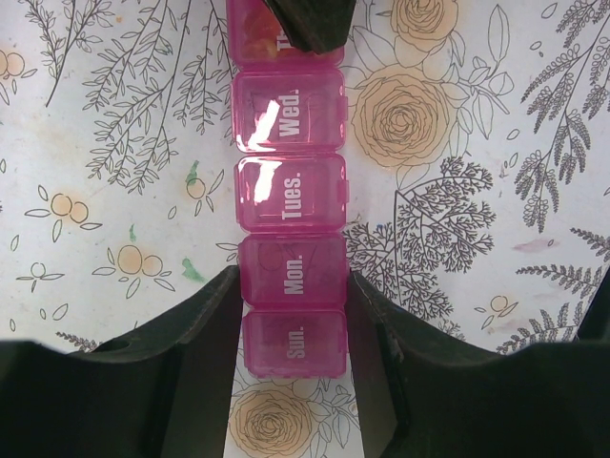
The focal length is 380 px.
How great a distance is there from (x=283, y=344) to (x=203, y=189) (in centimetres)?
7.1

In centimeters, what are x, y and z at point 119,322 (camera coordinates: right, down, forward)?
(-7.9, 4.0, 16.5)

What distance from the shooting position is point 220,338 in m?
0.104

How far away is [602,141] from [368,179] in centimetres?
9.7

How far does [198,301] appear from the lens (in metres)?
0.104

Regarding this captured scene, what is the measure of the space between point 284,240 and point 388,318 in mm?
53

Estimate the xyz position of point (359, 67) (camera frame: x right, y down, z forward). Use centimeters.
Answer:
(2.5, -6.5, 14.7)

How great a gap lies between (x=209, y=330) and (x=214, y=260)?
71 mm

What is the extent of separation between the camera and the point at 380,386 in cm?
8.3

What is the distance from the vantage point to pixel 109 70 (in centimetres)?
14.8

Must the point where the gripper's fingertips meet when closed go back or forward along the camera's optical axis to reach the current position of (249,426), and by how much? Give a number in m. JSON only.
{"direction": "forward", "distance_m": 0.024}

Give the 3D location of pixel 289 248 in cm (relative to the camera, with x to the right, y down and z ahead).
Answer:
(-0.3, 0.6, 13.5)

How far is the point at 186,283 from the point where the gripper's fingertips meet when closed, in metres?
0.049

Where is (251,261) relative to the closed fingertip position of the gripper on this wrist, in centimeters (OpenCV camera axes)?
(-1.6, -0.7, -1.2)

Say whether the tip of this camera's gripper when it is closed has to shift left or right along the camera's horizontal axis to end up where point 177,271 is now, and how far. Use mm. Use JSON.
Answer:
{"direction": "left", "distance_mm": 50}

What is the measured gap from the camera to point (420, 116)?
0.150m

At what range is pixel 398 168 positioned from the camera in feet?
0.503

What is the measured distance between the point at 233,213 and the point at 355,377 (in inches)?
3.16

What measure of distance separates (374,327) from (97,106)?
138mm

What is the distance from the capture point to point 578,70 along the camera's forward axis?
0.146m

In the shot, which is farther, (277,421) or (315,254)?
(277,421)

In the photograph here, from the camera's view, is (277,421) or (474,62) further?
(277,421)

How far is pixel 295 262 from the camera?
5.35 inches

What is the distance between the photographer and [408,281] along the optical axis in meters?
0.161
